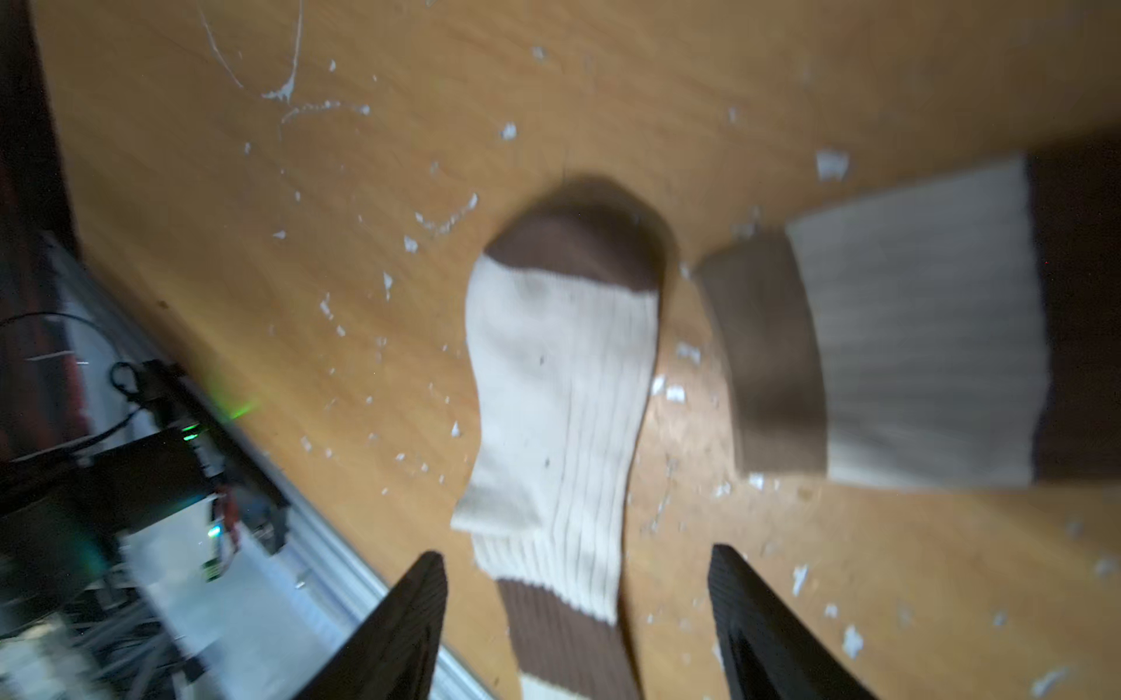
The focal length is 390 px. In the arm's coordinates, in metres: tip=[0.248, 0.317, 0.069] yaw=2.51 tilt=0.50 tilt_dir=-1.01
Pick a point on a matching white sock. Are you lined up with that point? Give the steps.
Matching white sock: pixel (909, 376)
Spot straight below the gripper: (644, 446)
Error right in the image ≈ 0.071 m
Error up in the image ≈ 0.040 m
Image right, in the arm's axes = (cos(yaw), sin(yaw)) = (cos(2.51), sin(2.51)) = (-0.807, 0.590)
Image up, in the arm's axes = (-sin(yaw), cos(yaw)) = (-0.590, -0.807)
Move = error right × image right + error up × image up = 0.071 × (-0.807, 0.590) + 0.040 × (-0.590, -0.807) = (-0.081, 0.010) m
Target = tip + move = (0.248, 0.317) + (-0.081, 0.010) = (0.167, 0.327) m
Distance to move = √((-0.081)² + 0.010²) = 0.082 m
Lined up (within 0.02 m)? 0.082 ≥ 0.02, so no
